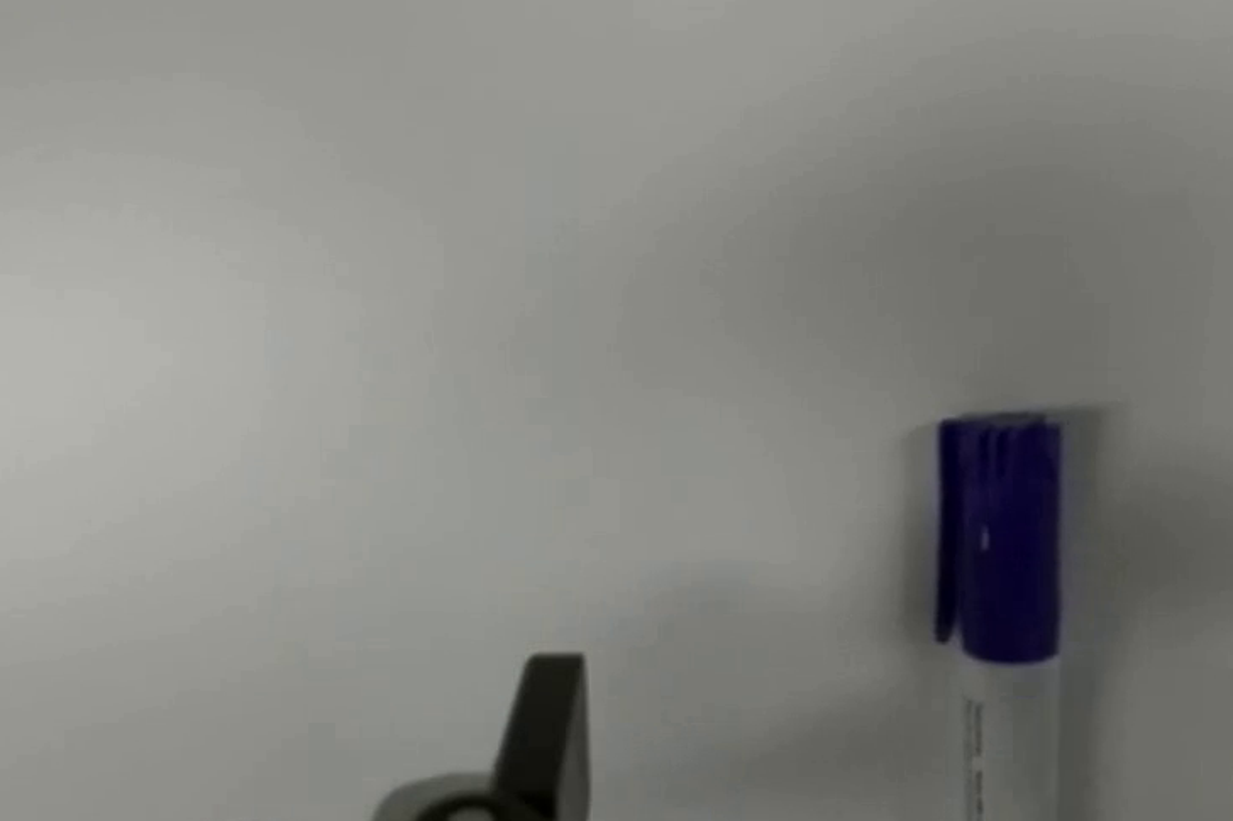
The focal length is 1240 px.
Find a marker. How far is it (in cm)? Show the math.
Pixel: (1000, 451)
Opposite edges: (953, 686), (1057, 687)
Size in pixels = sqrt((1057 - 953)^2 + (687 - 686)^2) = 104 px
Physical size: about 1.7 cm
Distance = focal length * physical size / size in pixels = 1240 * 1.7 / 104 = 20.3 cm
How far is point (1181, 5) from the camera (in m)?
0.180
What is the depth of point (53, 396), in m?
0.226
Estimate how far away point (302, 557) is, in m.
0.228
